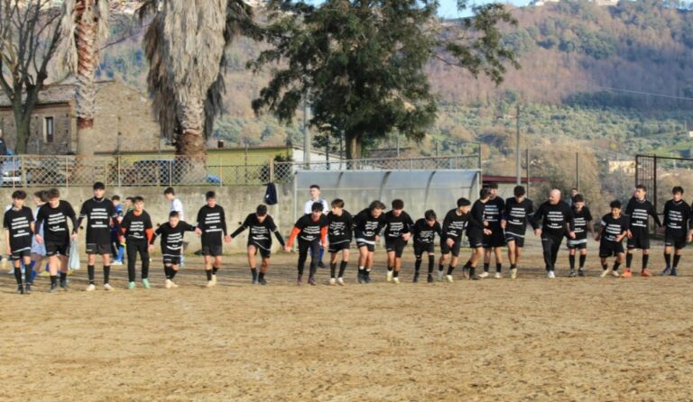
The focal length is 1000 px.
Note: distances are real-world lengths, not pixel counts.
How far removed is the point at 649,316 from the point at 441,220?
16529 millimetres

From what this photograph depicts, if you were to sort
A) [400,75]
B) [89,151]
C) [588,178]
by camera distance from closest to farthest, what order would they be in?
1. [89,151]
2. [400,75]
3. [588,178]

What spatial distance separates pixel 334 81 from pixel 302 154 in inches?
508

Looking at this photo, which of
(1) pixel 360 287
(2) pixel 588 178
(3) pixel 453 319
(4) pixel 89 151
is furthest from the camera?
(2) pixel 588 178

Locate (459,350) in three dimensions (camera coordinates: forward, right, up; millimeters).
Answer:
(10945, 1245, -1641)

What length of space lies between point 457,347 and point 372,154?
1653 inches

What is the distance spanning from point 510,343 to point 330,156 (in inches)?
1612

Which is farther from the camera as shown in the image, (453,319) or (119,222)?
(119,222)

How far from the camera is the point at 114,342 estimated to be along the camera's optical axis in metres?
11.8

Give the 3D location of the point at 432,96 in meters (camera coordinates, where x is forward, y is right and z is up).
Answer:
(37.69, 3.26, 3.94)

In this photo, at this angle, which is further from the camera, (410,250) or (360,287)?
(410,250)

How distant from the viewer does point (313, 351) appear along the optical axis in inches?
435

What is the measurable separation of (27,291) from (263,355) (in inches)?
333

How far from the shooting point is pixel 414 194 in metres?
30.4

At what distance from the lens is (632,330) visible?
1223 cm

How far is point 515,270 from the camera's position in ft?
66.1

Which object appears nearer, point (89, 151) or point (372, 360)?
point (372, 360)

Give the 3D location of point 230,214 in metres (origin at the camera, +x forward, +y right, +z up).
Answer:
(29.27, -3.41, -0.41)

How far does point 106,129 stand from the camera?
189 feet

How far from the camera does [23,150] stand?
3859cm

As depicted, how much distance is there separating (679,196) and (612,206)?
58.8 inches

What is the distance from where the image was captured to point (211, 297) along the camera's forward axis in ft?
55.0

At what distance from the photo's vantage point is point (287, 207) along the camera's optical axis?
2986 centimetres
